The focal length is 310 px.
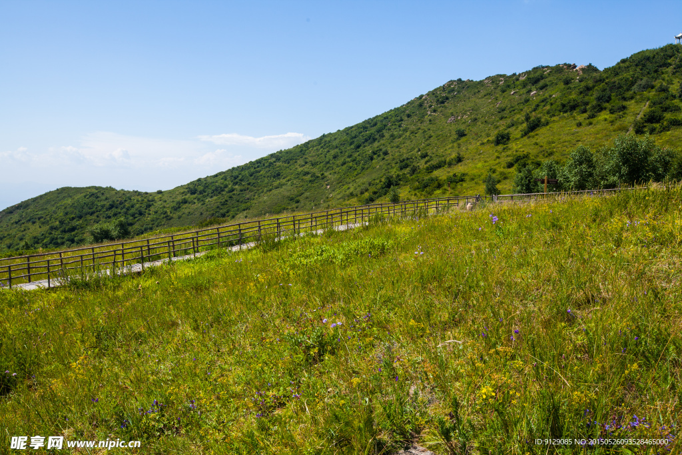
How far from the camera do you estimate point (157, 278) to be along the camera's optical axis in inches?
436

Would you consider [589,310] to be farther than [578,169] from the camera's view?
No

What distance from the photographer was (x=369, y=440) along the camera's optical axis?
211cm

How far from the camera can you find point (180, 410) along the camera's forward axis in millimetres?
3133

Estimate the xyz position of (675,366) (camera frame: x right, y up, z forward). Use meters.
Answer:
(2.43, -1.01, 2.25)

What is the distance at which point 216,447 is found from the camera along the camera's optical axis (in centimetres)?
243

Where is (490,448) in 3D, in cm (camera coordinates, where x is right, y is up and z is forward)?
(91, -135, 190)

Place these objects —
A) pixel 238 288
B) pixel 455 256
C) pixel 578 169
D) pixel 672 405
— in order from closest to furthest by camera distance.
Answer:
pixel 672 405
pixel 455 256
pixel 238 288
pixel 578 169

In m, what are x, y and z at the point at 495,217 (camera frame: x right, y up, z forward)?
(3.36, 0.22, 6.74)

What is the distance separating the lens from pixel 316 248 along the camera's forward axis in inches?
355

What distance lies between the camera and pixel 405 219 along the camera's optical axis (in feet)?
40.4

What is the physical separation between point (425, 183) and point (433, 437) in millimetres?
71880

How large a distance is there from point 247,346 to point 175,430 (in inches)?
48.1

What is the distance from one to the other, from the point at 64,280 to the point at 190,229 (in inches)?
1274

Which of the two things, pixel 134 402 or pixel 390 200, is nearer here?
pixel 134 402

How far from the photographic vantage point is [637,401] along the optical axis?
195cm

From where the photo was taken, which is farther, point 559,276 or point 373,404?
point 559,276

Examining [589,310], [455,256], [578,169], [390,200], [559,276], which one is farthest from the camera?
[390,200]

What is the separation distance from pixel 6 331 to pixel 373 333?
7.87m

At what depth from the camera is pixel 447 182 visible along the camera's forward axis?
222ft

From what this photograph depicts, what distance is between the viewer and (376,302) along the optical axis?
4.34 m

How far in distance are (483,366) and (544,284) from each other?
6.47 ft

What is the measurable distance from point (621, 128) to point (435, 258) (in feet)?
274
